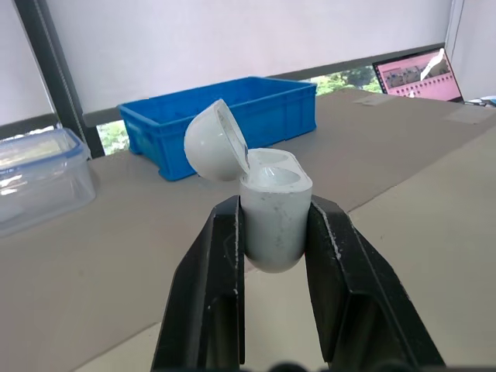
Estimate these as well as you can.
Input: Can the hand, opened 0.8 cm, get around the lid located at x=215, y=149? (Y/N)
Output: N
Input: How far into the scene is the lid located at x=215, y=149, counting from the camera?
Output: 8.2 cm from the camera.
